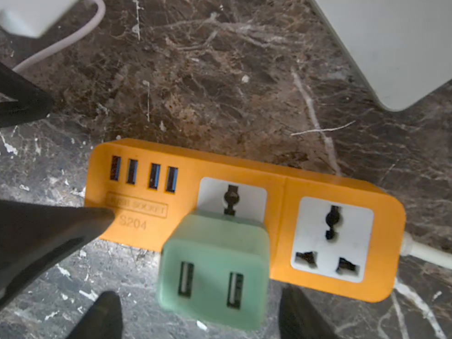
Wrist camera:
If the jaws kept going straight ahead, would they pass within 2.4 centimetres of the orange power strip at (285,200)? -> No.
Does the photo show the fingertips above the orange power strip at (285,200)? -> No.
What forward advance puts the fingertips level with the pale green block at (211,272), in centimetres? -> That'd be 1.6 centimetres.
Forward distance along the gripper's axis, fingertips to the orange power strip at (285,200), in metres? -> Around 0.058 metres forward.
